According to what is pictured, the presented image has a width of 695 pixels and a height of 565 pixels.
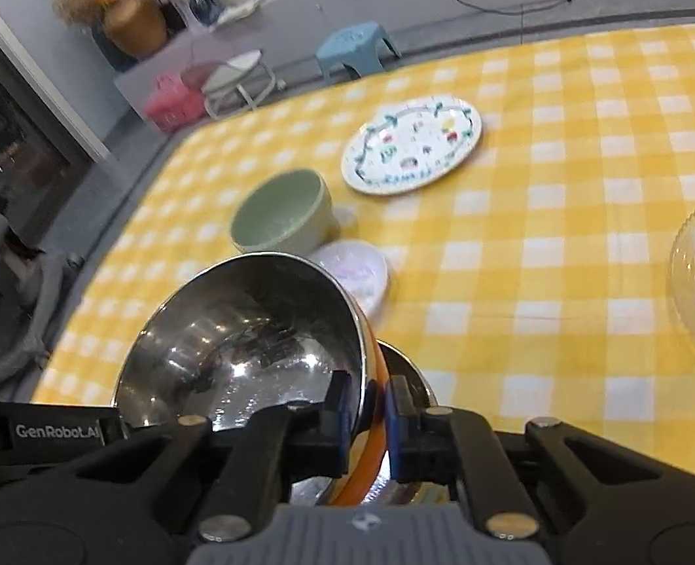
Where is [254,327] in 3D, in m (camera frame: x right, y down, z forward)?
(-0.038, 0.018, 0.199)

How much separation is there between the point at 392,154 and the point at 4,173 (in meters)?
2.843

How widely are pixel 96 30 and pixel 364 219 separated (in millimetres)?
2436

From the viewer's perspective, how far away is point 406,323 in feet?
1.144

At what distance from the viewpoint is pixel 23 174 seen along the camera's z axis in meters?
2.411

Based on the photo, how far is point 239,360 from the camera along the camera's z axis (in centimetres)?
19.9

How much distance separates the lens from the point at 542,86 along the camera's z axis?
443 mm

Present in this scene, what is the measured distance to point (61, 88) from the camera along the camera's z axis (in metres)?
2.180

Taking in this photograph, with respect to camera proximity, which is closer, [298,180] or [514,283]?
[514,283]

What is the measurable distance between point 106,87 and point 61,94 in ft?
0.952

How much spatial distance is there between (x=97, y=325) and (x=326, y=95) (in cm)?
42.5

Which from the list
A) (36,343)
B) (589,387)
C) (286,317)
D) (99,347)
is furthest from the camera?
(36,343)

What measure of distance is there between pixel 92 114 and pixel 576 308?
277.5 cm

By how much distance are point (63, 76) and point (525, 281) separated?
2728 mm

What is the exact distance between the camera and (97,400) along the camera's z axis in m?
0.462

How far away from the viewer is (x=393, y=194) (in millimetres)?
442

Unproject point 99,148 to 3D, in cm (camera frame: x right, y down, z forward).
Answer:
(-138.8, -73.2, 240.9)

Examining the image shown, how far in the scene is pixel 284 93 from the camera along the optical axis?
68.09 inches

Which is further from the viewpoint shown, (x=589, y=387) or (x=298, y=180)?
(x=298, y=180)

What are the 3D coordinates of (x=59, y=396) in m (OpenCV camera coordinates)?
(-0.345, 0.137, 0.503)

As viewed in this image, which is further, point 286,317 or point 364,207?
point 364,207

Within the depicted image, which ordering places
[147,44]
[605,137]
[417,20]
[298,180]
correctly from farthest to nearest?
[147,44] → [417,20] → [298,180] → [605,137]

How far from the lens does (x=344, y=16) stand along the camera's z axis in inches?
64.95
